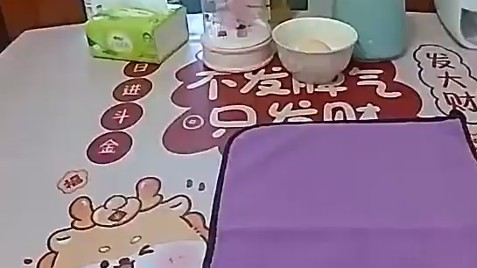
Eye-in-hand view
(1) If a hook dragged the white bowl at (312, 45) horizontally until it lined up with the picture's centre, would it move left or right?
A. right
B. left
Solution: B
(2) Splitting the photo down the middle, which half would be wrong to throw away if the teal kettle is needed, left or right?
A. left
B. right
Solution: B
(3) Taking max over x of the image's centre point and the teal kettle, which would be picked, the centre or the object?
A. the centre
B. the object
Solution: B
